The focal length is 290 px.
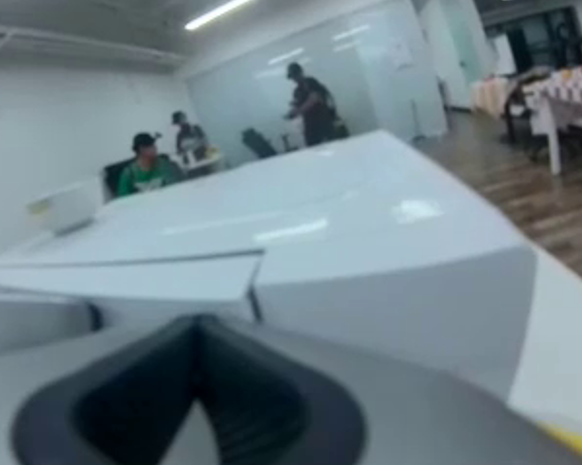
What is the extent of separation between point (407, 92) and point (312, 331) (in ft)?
17.288

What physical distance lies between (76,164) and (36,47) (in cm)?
152.0

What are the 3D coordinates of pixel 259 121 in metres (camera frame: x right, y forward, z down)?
(-0.496, 5.027, -1.981)

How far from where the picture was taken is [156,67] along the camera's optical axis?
4.331 metres

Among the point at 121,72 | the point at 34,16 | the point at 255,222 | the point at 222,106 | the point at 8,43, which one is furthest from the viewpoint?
the point at 222,106

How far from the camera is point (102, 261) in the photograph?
0.161 metres

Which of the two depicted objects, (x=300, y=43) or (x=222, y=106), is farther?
(x=222, y=106)

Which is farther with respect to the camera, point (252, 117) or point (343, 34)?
point (252, 117)

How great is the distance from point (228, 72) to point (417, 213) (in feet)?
18.240

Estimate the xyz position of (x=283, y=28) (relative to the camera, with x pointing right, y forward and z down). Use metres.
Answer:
(0.055, 4.307, -3.423)

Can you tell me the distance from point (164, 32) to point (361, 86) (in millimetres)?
3690

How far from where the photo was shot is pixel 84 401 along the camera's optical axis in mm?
50

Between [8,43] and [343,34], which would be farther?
[343,34]

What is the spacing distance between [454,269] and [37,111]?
3820 millimetres

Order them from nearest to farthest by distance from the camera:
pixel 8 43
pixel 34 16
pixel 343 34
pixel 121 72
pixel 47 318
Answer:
1. pixel 47 318
2. pixel 8 43
3. pixel 34 16
4. pixel 121 72
5. pixel 343 34

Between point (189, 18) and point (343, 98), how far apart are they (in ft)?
10.237

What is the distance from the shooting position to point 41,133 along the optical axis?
2.339m

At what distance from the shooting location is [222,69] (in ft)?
15.548

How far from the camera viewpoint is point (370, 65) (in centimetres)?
439.4

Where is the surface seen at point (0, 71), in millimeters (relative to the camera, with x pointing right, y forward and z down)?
(-3001, 1770, -1651)

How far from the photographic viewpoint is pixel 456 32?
12.626ft

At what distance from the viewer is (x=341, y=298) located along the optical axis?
0.108 meters

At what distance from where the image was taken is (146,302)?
115 millimetres
